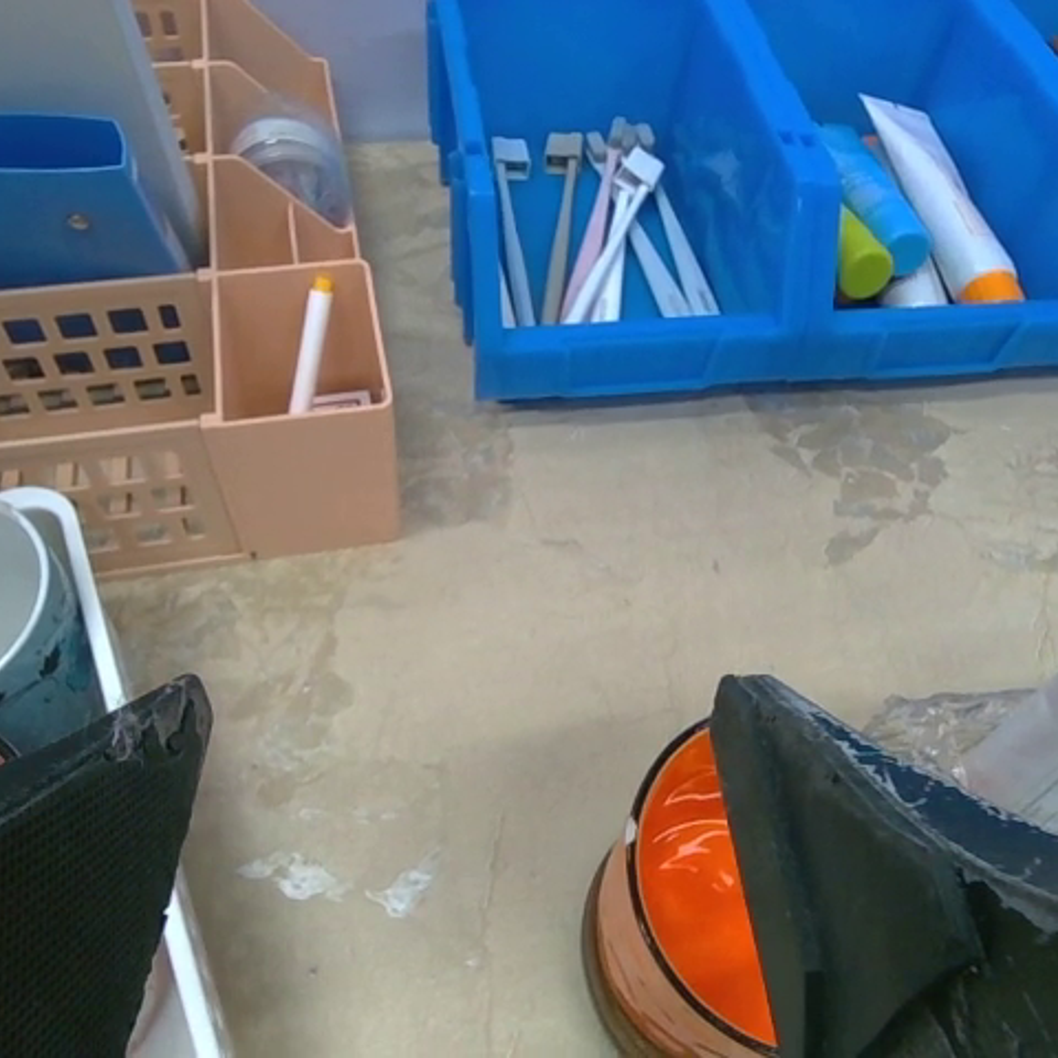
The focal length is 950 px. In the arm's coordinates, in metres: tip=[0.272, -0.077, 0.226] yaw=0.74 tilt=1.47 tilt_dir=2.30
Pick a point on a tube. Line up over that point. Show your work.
Tube: pixel (966, 252)
Going straight down, the gripper lands at: (468, 987)
Gap right in the image ~ 0.240 m
Gap up in the image ~ 0.332 m
Image right, in the arm's axes = (cos(yaw), sin(yaw)) = (cos(0.74), sin(0.74)) = (0.738, 0.674)
Image up, in the arm's axes = (-sin(yaw), cos(yaw)) = (-0.674, 0.738)
Move = gap right * image right + gap up * image up = 0.240 * (0.738, 0.674) + 0.332 * (-0.674, 0.738) = (-0.047, 0.407) m
New position = tip + move = (0.272, -0.077) + (-0.047, 0.407) = (0.225, 0.330) m
Length of the move = sqrt((-0.047)**2 + 0.407**2) = 0.410 m
Lined up before the move (within 0.02 m)? 0.410 >= 0.02, so no
